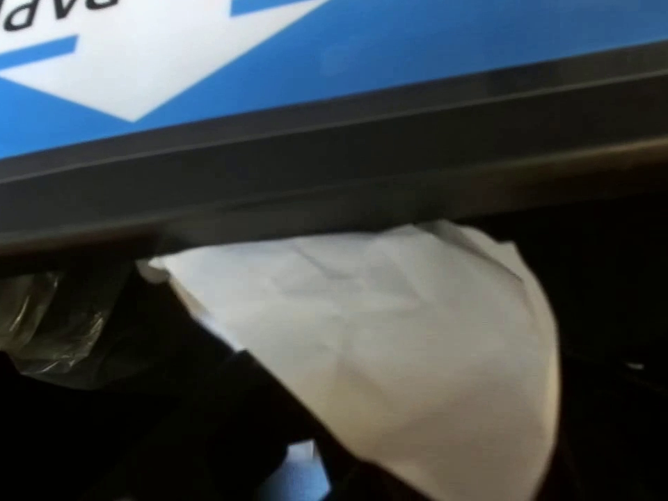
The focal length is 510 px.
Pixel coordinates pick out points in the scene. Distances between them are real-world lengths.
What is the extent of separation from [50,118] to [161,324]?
242 mm

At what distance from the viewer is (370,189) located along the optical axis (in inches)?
4.15

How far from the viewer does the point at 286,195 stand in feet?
0.356

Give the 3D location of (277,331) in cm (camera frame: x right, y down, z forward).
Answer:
(-1.1, 1.6, 10.3)

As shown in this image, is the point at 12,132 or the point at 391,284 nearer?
the point at 391,284

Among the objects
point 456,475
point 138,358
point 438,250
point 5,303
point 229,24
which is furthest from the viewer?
point 138,358

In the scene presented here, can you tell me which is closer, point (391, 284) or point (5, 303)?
point (391, 284)

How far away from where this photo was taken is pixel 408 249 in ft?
0.350

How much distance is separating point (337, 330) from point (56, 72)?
0.105 m

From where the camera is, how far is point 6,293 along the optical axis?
0.791ft

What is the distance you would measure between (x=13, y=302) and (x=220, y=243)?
187 millimetres

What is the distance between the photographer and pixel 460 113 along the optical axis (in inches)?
4.20

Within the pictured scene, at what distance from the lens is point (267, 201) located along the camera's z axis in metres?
0.109

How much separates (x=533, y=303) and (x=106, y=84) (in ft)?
0.378

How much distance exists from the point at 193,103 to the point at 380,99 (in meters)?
0.045

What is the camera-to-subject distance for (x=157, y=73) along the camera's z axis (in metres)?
0.128

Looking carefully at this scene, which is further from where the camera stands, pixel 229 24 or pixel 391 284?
pixel 229 24

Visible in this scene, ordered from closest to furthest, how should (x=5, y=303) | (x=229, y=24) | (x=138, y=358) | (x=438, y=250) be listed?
(x=438, y=250)
(x=229, y=24)
(x=5, y=303)
(x=138, y=358)

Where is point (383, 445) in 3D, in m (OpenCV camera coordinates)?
(0.008, 0.033, 0.087)

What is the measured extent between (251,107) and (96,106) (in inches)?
1.68

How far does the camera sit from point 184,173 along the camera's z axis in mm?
115

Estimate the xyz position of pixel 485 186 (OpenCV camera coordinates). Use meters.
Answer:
(0.031, -0.013, 0.105)

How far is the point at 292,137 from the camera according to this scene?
113 mm
